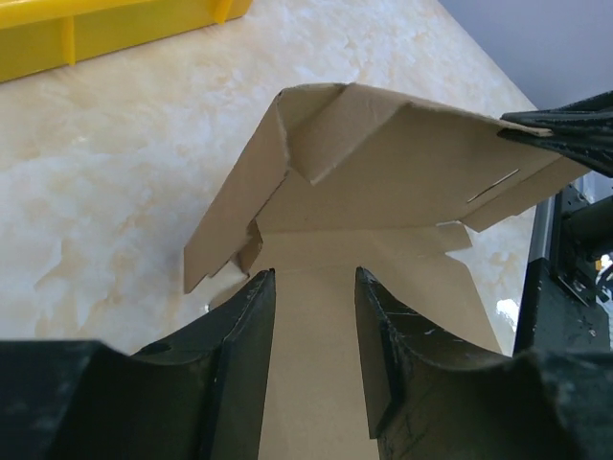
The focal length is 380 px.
closer to gripper tips (the paper box at pixel (351, 176), the yellow tray at pixel (45, 34)):
the paper box
